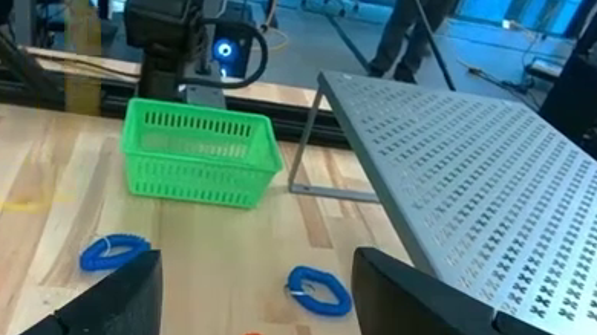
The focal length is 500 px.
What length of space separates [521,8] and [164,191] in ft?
16.070

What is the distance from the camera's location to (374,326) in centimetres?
9.6

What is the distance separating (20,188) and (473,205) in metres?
0.379

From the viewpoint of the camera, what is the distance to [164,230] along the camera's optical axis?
43.6cm

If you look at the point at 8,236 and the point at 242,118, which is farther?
the point at 242,118

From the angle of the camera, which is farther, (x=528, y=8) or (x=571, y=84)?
(x=528, y=8)

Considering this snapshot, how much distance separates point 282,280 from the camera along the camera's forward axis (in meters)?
0.425

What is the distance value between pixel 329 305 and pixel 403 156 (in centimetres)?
13.3

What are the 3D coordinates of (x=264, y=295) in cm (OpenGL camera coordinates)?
(-2.9, -10.5, -40.2)

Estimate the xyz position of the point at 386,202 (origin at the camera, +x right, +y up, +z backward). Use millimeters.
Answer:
(54, -23, -325)

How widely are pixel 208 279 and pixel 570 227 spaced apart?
257mm

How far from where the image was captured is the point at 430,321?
0.254ft

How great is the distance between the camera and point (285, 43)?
12.640 feet

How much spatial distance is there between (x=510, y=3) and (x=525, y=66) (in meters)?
0.743

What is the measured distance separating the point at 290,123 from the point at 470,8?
4.735 m

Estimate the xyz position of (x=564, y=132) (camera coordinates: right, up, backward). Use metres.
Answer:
(1.600, 0.208, -3.334)

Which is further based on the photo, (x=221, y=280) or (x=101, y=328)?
(x=221, y=280)

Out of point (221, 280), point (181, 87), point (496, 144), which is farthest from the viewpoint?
point (181, 87)

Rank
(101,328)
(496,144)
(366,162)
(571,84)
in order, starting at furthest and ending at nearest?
(571,84) > (496,144) > (366,162) > (101,328)

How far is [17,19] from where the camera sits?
151.2 centimetres

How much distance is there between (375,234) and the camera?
523 millimetres

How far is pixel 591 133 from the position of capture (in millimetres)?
3197

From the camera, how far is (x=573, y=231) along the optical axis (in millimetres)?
341
